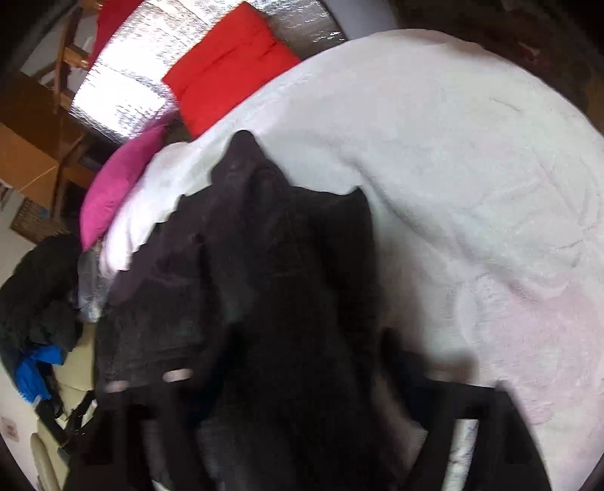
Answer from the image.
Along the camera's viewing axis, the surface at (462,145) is 12.4 cm out.
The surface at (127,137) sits 66.1 cm from the camera.
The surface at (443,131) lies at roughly 13.6 cm from the camera.
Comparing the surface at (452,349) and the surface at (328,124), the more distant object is the surface at (328,124).
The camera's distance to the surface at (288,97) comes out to 30.0 cm.
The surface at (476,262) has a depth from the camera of 9.6 cm.
